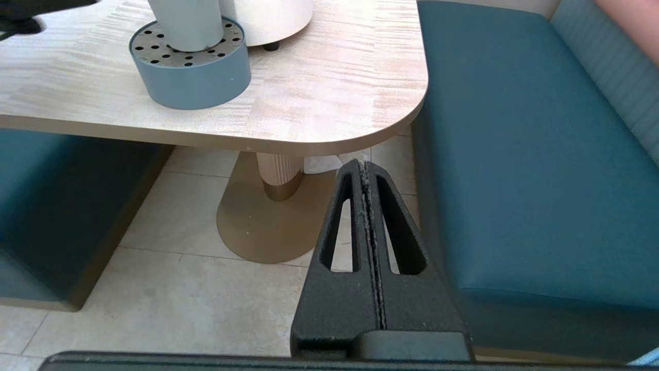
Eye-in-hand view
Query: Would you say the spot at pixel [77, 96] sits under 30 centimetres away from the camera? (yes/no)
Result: No.
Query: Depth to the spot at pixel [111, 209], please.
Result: Approx. 95.9 centimetres.
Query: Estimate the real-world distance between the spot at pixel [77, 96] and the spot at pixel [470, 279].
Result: Approx. 63.2 centimetres.
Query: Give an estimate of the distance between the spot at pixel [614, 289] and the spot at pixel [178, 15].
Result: Approx. 75.6 centimetres.
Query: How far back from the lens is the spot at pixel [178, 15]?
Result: Approx. 31.7 centimetres.
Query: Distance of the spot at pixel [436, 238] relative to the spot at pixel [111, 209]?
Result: Approx. 90.9 centimetres.
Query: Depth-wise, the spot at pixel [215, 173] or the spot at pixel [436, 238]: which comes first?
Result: The spot at pixel [436, 238].
